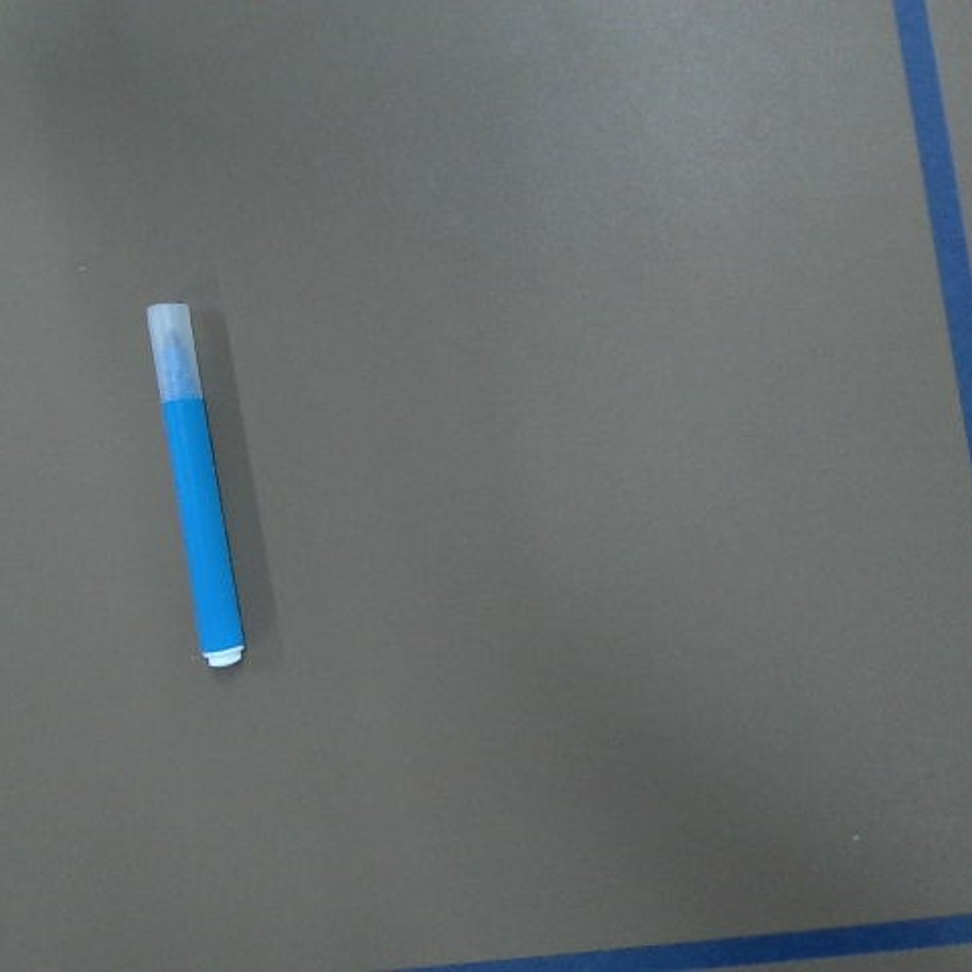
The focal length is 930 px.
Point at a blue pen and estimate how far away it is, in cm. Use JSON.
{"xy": [219, 628], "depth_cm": 33.7}
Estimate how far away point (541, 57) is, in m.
0.329
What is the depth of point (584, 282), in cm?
32.8
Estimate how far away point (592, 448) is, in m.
0.328
